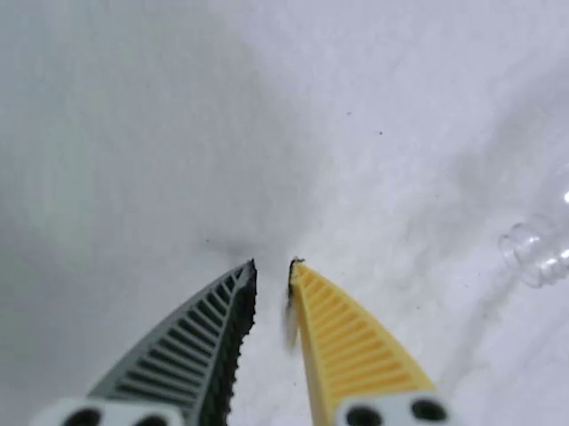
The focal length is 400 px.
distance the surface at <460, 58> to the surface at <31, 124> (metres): 0.143
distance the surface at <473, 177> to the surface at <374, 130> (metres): 0.038
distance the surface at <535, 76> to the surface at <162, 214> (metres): 0.135
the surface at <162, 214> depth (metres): 0.135
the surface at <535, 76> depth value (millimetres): 137
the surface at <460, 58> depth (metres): 0.135
